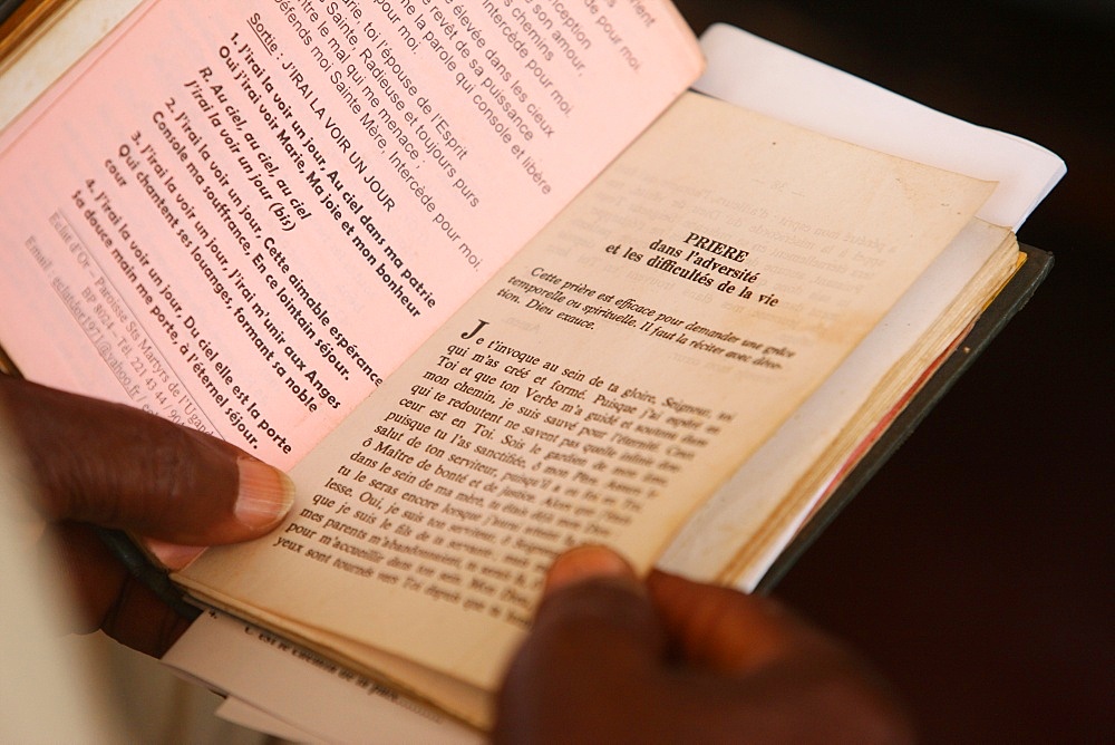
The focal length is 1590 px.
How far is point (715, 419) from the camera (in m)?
0.261
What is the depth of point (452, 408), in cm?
28.0
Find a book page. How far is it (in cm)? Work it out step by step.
Position in the image: (598, 385)
Edges: (274, 619), (904, 162)
Size in pixels = √((904 - 274)² + (619 - 162)²) = 778 px
Real size ≈ 13.5 cm
Depth = focal length × real size / size in pixels = 1590 × 13.5 / 778 = 27.6 cm
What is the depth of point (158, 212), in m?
0.282
